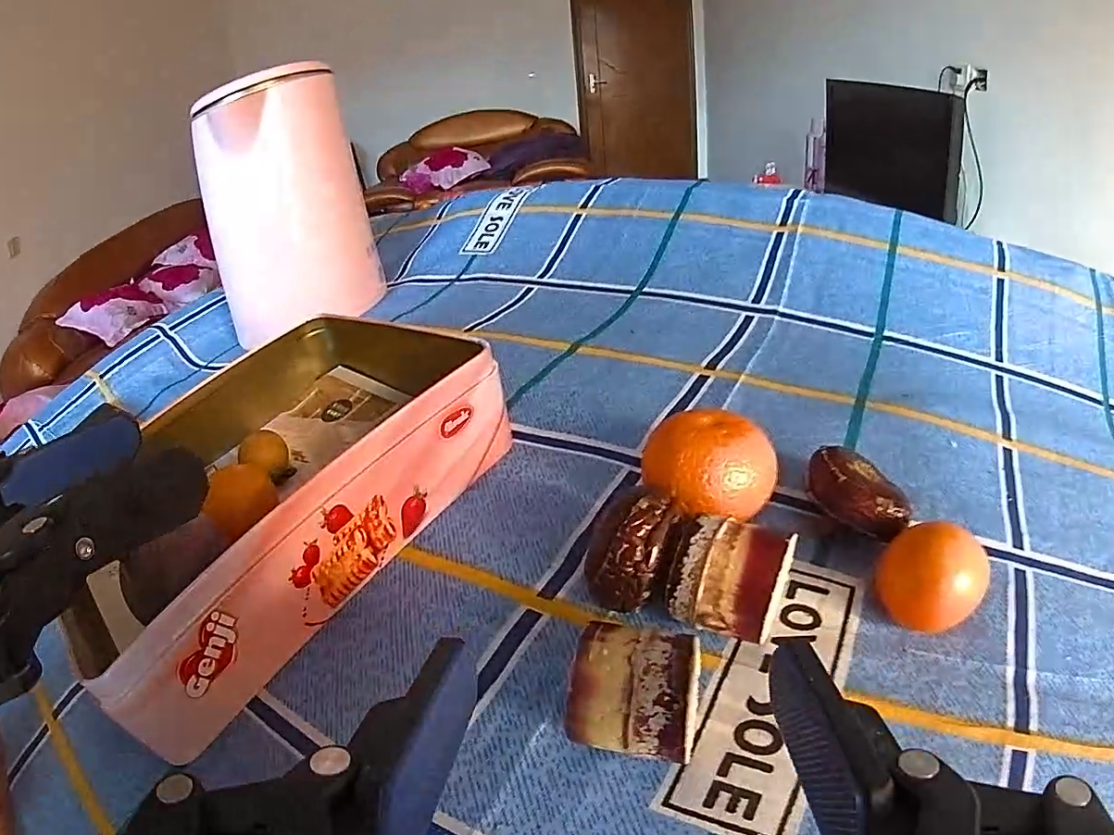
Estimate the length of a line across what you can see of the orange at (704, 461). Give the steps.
Physical size ≈ 4.6 cm
Opposite edges: (642, 456), (777, 468)
Apparent size = √((777 − 642)² + (468 − 456)²) = 136 px
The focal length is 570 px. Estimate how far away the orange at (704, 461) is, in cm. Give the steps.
Depth = focal length × physical size ÷ apparent size = 570 × 4.6 ÷ 136 = 19.3 cm
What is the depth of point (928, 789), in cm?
6.4
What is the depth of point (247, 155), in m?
0.274
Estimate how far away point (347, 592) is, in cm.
18.1
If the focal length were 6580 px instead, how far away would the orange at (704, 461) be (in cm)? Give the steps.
Depth = focal length × physical size ÷ apparent size = 6580 × 4.6 ÷ 136 = 222.6 cm
